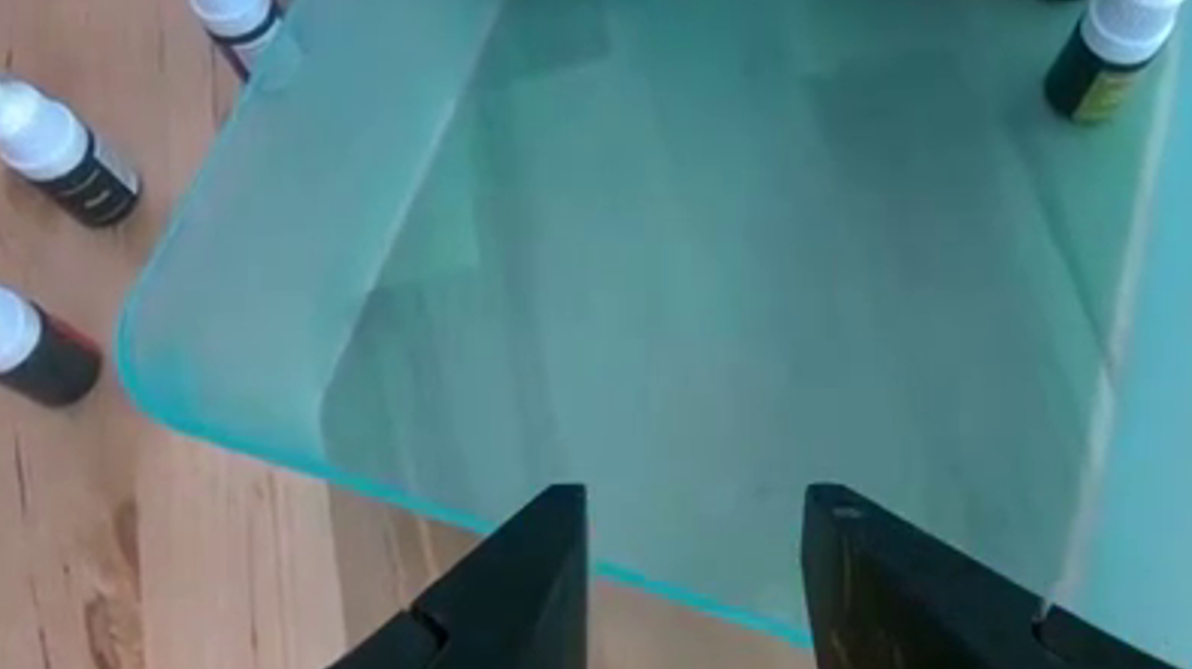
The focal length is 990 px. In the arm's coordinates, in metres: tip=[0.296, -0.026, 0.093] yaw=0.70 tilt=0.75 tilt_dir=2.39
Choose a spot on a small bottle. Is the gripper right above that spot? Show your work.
Small bottle: at (46, 143)
Going straight down, the gripper lands at: (715, 634)
Gap right in the image ~ -0.145 m
Gap up in the image ~ 0.103 m
Image right, in the arm's axes = (cos(yaw), sin(yaw)) = (cos(0.70), sin(0.70)) = (0.765, 0.644)
Image up, in the arm's axes = (-sin(yaw), cos(yaw)) = (-0.644, 0.765)
Move = gap right * image right + gap up * image up = -0.145 * (0.765, 0.644) + 0.103 * (-0.644, 0.765) = (-0.177, -0.015) m
Goal = tip + move = (0.296, -0.026) + (-0.177, -0.015) = (0.119, -0.041) m
Distance to move = sqrt((-0.177)**2 + (-0.015)**2) = 0.178 m
Lined up (within 0.02 m)? 0.178 >= 0.02, so no
